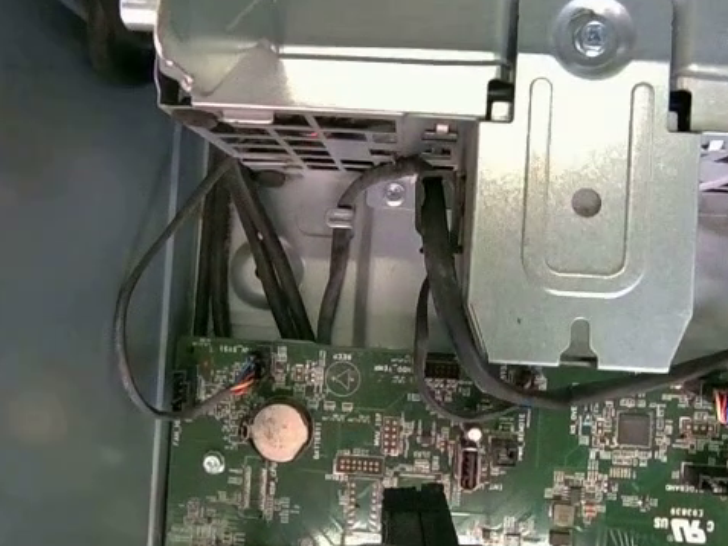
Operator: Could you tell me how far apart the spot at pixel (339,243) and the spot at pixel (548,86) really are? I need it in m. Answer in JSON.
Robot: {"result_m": 0.114}
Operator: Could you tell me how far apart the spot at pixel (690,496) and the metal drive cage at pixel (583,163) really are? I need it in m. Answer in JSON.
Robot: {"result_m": 0.144}
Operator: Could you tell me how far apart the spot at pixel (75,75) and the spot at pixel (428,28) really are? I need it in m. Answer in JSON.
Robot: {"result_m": 0.086}
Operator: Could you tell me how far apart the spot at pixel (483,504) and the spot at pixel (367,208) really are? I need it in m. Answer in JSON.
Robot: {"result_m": 0.114}
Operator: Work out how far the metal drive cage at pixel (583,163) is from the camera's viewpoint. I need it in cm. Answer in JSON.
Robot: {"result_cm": 12.9}
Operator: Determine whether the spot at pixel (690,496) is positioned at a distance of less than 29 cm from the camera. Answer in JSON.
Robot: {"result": true}
